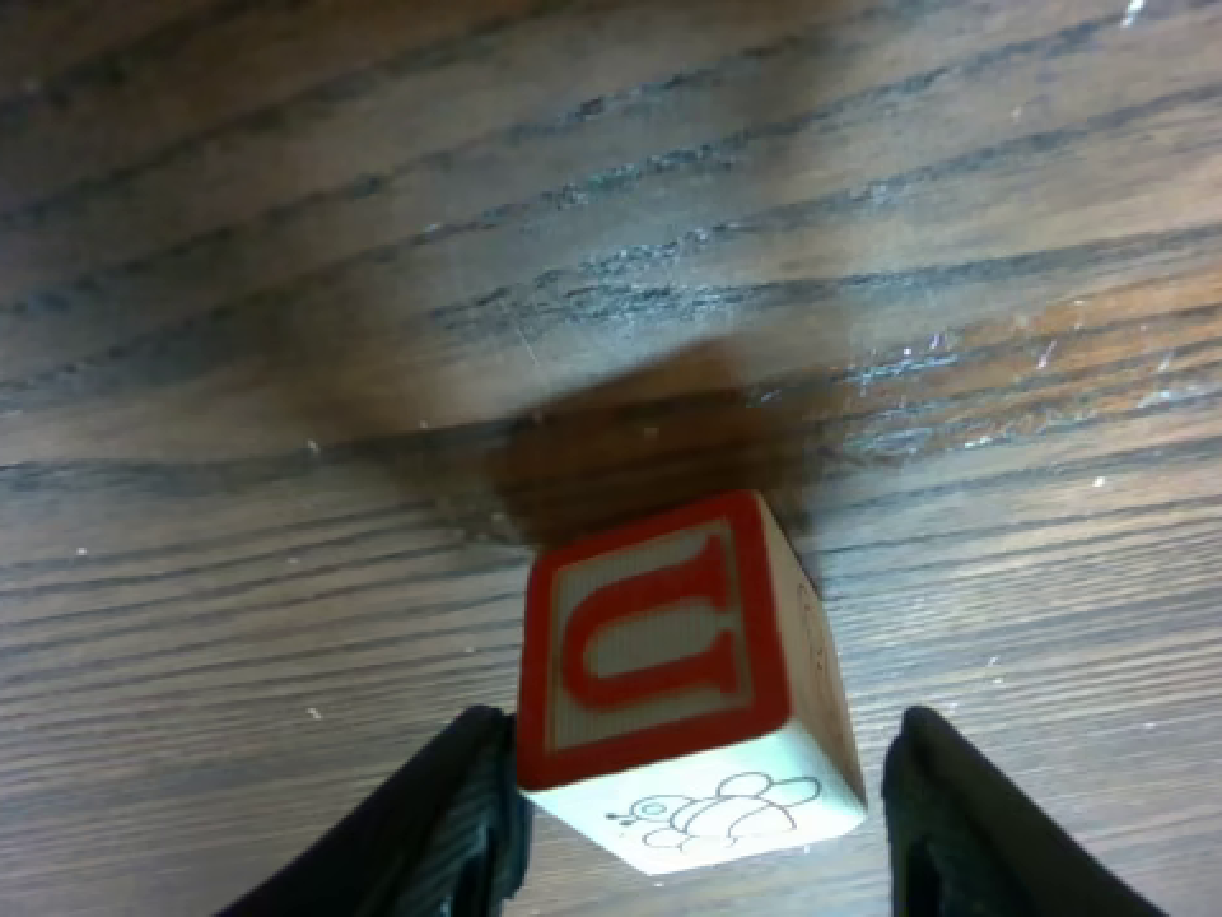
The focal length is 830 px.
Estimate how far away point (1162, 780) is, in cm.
16.9
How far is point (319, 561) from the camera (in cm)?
10.0
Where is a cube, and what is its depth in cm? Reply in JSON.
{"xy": [688, 755], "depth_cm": 7.9}
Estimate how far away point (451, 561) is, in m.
0.10
